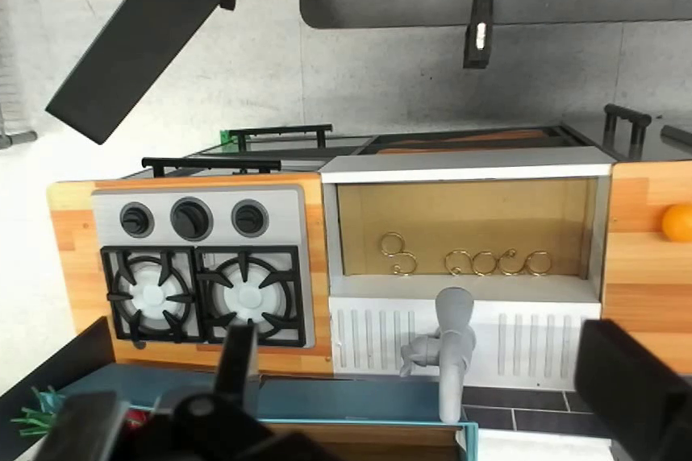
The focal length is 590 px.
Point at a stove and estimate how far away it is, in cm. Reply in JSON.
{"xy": [200, 264], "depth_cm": 84.0}
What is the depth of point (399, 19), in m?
0.649
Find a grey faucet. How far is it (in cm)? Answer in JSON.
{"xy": [452, 345], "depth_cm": 72.7}
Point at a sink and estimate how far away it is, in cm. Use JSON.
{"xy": [460, 194], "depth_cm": 79.2}
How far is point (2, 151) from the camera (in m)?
1.626
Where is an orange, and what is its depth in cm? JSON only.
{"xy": [686, 222], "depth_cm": 66.3}
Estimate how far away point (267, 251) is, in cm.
80.5
